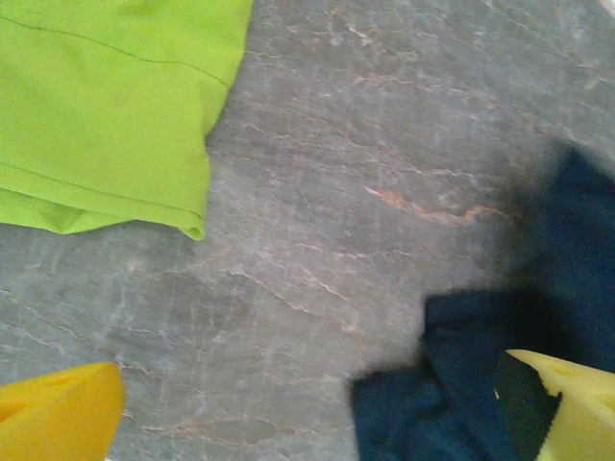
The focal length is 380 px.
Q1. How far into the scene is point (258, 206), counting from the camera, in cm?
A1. Estimated at 25cm.

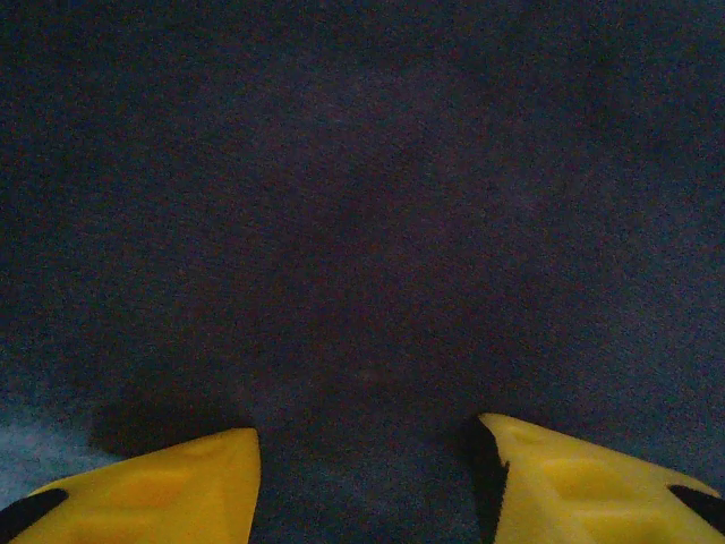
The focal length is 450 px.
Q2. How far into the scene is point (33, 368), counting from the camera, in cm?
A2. Estimated at 9cm.

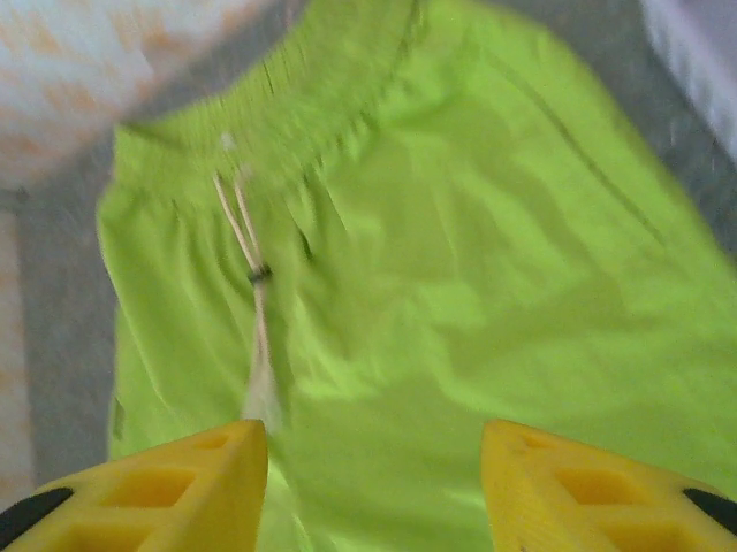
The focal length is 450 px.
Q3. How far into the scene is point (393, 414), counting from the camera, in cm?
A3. Estimated at 29cm.

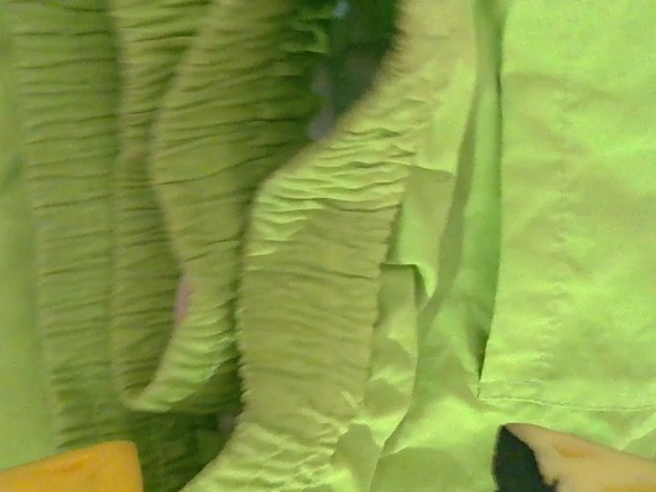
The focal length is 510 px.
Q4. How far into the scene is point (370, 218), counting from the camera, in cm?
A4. Estimated at 14cm.

